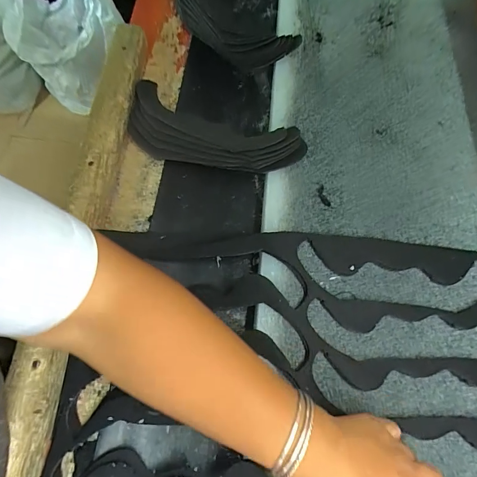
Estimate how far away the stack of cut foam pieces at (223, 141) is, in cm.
48.4
